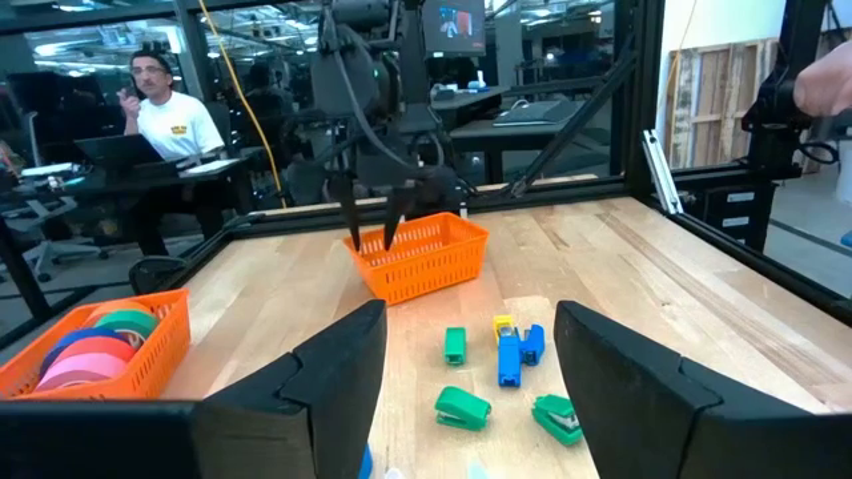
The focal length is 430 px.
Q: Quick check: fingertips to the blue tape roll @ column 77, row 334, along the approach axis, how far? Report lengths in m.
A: 0.231m
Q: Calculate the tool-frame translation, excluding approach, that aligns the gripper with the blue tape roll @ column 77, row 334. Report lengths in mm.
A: 324mm to the left, 149mm down
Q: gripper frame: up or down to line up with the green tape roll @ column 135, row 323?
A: down
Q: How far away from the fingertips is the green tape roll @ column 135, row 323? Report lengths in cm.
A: 41.8cm
